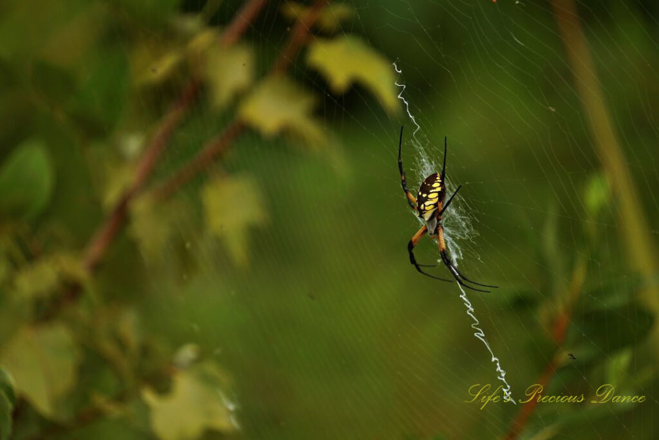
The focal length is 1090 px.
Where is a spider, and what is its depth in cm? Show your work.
Pixel: (432, 218)
Edges: (401, 127), (450, 281)
Apparent size = sqrt((450 - 401)^2 + (281 - 127)^2) = 162 px
Real size: about 7.8 cm
Depth = focal length * real size / apparent size = 1090 * 7.8 / 162 = 52.5 cm
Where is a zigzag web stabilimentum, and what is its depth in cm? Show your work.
Pixel: (450, 227)
Edges: (395, 64), (514, 402)
Apparent size = sqrt((514 - 395)^2 + (402 - 64)^2) = 358 px
Real size: about 17.9 cm
Depth = focal length * real size / apparent size = 1090 * 17.9 / 358 = 54.5 cm
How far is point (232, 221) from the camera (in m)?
0.561
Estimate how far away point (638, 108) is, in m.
0.655
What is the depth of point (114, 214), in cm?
56.6
